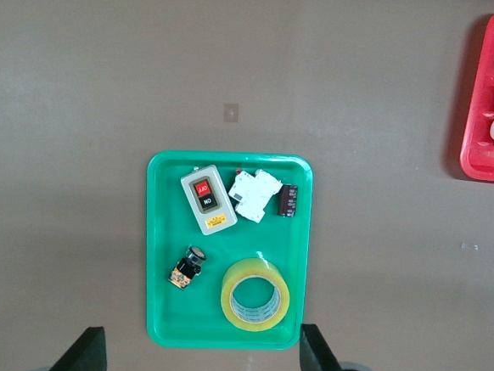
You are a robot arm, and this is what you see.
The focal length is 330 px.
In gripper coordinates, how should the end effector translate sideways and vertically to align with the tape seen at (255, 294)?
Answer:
right: 0.062 m, down: 0.126 m
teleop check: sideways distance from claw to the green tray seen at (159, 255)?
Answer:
left: 0.100 m
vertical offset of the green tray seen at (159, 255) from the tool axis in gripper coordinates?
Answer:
down: 0.051 m
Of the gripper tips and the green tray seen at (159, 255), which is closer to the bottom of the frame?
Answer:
the gripper tips
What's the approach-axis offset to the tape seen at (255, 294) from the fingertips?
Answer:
0.403 m
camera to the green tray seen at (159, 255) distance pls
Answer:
0.546 m
